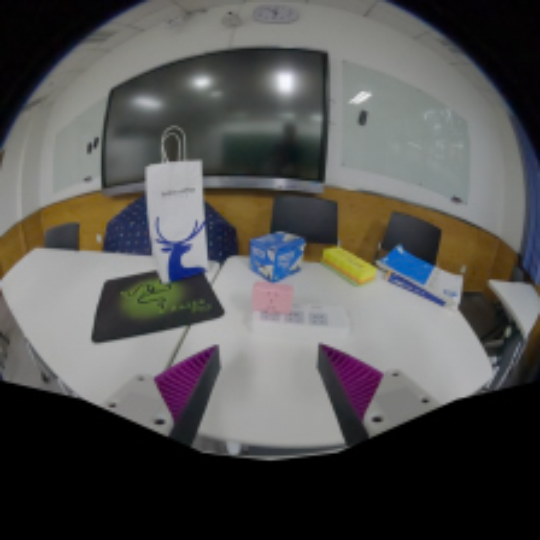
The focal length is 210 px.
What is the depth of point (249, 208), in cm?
153.0
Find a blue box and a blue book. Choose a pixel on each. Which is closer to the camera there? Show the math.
Blue box: at (276, 256), depth ≈ 48.4 cm
Blue book: at (398, 259), depth ≈ 62.3 cm
Comparison: 48.4 < 62.3
Closer to the camera: blue box
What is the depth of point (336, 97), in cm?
107.6
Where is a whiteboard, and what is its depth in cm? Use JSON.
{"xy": [406, 133], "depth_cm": 112.4}
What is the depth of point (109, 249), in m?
0.900
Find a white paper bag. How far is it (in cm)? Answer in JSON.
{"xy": [174, 203], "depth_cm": 41.7}
